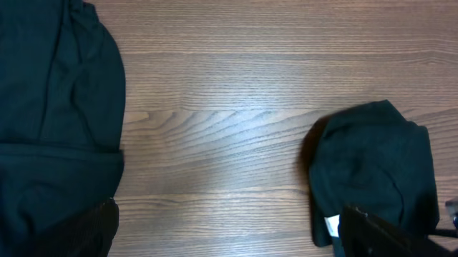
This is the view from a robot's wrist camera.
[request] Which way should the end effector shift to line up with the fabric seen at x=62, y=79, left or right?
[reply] left
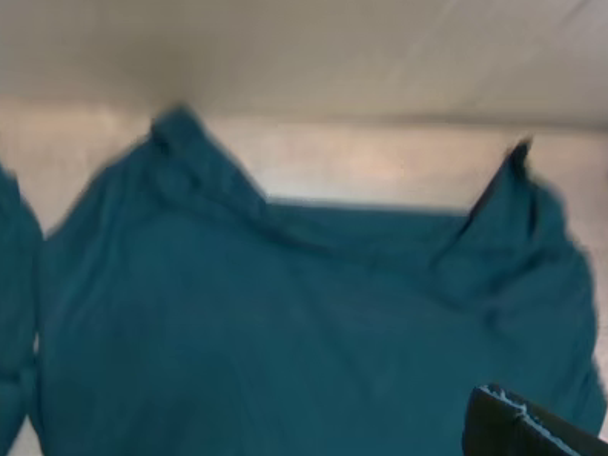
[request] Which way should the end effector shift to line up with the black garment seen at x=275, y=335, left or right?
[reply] right
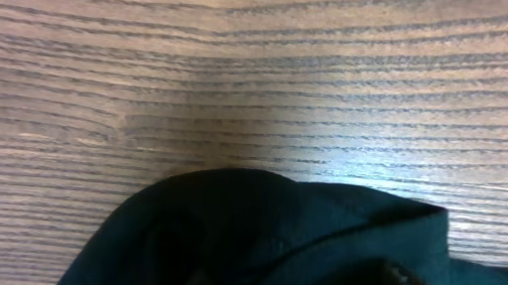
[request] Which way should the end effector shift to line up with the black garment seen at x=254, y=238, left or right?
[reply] left
